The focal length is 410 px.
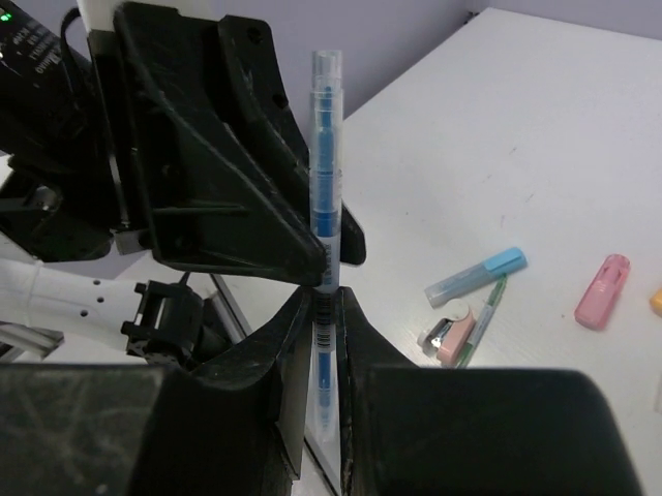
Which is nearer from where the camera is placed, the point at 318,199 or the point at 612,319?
the point at 318,199

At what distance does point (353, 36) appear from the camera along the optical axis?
72.0 centimetres

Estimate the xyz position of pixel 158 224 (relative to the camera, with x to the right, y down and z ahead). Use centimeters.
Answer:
(-7.3, -0.8, 16.4)

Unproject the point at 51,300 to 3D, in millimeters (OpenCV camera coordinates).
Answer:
(-282, 54, 391)

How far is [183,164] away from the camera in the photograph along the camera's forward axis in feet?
0.535

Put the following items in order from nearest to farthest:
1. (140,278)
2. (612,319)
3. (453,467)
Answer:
(453,467) < (612,319) < (140,278)

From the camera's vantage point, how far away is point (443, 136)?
619 millimetres

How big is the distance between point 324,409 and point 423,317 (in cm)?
31.9

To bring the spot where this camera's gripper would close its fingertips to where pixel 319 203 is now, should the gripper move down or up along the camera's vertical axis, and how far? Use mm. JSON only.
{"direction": "up", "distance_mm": 33}

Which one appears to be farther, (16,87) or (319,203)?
(16,87)

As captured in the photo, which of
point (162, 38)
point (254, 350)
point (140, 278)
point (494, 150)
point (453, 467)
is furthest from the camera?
point (140, 278)

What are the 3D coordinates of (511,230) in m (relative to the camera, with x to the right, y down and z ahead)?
(0.205, -0.017, 0.484)

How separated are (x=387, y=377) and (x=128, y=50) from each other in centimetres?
16.1

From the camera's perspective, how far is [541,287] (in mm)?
432

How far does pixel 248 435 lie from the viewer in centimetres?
5.5

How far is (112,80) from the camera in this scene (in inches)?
6.24

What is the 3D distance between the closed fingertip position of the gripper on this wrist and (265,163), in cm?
5.8

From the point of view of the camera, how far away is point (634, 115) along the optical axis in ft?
1.674

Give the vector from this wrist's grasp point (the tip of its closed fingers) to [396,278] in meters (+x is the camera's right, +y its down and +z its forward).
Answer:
(0.076, 0.023, 0.359)

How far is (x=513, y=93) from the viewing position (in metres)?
0.614

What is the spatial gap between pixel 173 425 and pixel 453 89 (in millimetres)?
723

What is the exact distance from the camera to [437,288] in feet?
1.534

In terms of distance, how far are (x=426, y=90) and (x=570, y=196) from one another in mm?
329

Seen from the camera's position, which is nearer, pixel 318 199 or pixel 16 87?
pixel 318 199

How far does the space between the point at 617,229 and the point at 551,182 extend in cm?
9.7

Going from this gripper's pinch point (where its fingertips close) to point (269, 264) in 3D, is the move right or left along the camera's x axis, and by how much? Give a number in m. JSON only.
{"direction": "left", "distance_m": 0.019}

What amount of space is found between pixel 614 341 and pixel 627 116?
310mm
